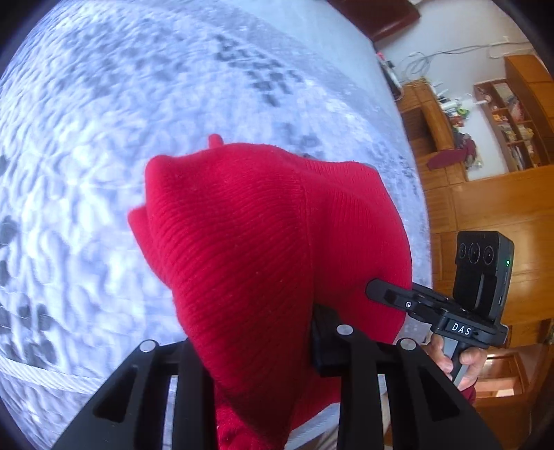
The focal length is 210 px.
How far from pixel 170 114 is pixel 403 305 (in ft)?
0.92

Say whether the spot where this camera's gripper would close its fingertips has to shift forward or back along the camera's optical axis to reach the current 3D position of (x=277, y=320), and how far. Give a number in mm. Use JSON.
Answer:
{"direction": "back", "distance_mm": 54}

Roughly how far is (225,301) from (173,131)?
173 millimetres

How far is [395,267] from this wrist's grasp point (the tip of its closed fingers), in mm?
111

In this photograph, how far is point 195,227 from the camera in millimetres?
74

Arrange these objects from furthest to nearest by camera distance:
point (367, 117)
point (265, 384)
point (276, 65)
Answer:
point (367, 117), point (276, 65), point (265, 384)

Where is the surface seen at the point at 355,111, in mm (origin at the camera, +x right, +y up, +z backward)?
(186, 294, -417)

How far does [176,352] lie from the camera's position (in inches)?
2.65

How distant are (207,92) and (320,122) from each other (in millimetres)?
197

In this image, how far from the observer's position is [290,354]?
77mm

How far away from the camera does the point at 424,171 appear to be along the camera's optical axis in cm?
150.1

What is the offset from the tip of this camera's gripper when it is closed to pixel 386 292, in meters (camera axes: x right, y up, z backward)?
(0.092, -0.013, -0.024)

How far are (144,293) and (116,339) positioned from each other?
4.5cm

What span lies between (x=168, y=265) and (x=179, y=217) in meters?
0.02

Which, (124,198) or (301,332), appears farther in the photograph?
(124,198)

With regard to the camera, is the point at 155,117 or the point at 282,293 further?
the point at 155,117

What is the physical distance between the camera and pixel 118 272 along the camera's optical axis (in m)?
0.12

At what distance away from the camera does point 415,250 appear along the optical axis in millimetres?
531

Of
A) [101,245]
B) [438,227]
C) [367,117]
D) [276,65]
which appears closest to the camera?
[101,245]

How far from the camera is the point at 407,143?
70.5 centimetres

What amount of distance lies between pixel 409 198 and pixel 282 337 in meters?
0.64

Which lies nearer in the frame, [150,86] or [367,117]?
[150,86]

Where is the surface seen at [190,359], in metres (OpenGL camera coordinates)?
(-0.031, -0.044, -0.062)

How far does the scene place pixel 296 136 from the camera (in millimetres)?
269

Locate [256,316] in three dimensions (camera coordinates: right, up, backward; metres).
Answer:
(-0.007, -0.029, -0.072)

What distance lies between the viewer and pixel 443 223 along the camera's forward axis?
1393mm

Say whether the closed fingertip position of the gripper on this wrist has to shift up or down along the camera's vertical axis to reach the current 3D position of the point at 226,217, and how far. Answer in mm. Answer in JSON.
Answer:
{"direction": "up", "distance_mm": 42}
